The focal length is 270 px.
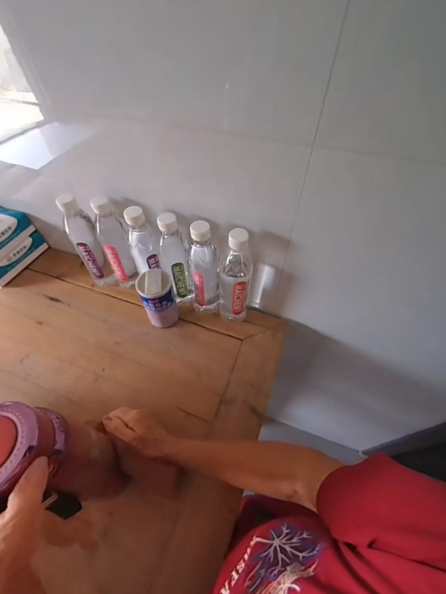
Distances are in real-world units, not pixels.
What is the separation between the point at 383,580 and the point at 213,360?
0.38m

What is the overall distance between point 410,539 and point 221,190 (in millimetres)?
460

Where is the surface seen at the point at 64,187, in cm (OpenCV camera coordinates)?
(-42.2, -29.4, 71.3)

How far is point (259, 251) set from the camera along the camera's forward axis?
478 mm

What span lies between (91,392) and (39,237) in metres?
0.45

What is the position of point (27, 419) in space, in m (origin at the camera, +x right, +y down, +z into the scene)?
(-0.156, 0.098, 0.213)

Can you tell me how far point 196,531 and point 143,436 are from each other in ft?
0.51

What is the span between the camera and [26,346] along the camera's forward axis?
55.2cm

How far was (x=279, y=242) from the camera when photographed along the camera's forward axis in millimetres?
449

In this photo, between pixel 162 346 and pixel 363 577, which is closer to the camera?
pixel 363 577

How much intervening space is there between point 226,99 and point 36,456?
0.98 meters

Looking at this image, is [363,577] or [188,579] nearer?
[363,577]

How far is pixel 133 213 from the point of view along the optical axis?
1.490 feet

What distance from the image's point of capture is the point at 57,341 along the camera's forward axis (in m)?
0.56

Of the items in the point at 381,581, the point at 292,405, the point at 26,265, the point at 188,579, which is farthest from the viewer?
the point at 292,405

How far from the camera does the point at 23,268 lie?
2.200 feet

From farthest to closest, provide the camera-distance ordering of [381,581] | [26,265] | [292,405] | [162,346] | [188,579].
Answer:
[292,405], [26,265], [162,346], [188,579], [381,581]

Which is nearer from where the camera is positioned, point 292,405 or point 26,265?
point 26,265

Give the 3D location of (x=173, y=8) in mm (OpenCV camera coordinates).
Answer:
(-256, -1502, 1389)

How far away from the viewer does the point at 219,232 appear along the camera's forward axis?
46.8cm

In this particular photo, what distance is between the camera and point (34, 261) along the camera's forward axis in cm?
68.8

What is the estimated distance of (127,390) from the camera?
0.50 meters

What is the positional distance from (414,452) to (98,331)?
1243 mm
